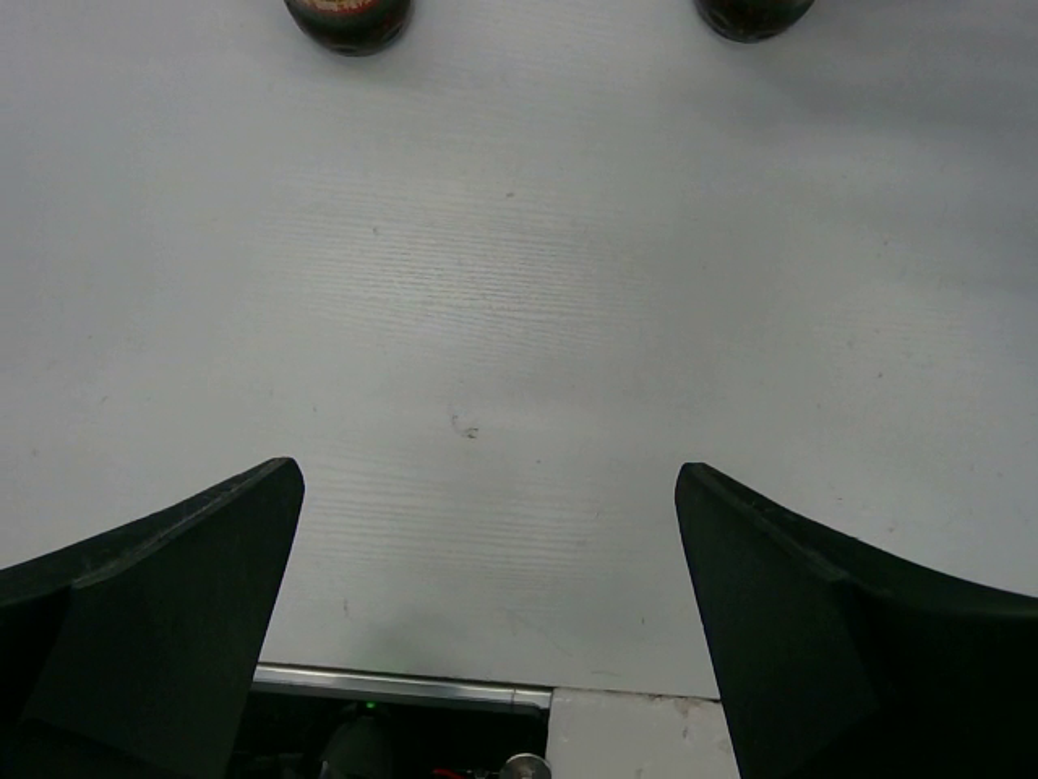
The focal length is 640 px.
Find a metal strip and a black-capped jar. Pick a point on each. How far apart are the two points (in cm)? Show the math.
Metal strip: pixel (297, 680), depth ≈ 34.7 cm
Black-capped jar: pixel (354, 28), depth ≈ 30.1 cm
Difference in the image plane ≈ 33.5 cm
Depth difference = 34.7 - 30.1 = 4.6 cm
Total distance = √(difference in the image plane² + depth difference²) = √(33.5² + 4.6²) = 33.8 cm
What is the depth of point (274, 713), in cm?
34.8
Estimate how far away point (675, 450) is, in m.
0.348
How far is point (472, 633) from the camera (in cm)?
34.7
